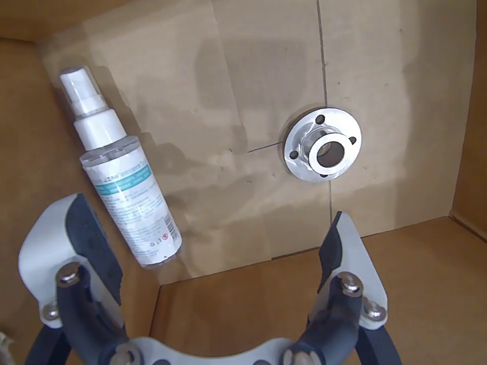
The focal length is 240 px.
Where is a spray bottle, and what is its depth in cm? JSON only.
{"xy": [116, 165], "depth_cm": 14.4}
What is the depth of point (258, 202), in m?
0.20
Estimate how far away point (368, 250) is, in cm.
21.0
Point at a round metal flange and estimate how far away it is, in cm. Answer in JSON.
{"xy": [321, 145], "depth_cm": 15.9}
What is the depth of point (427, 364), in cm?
12.6
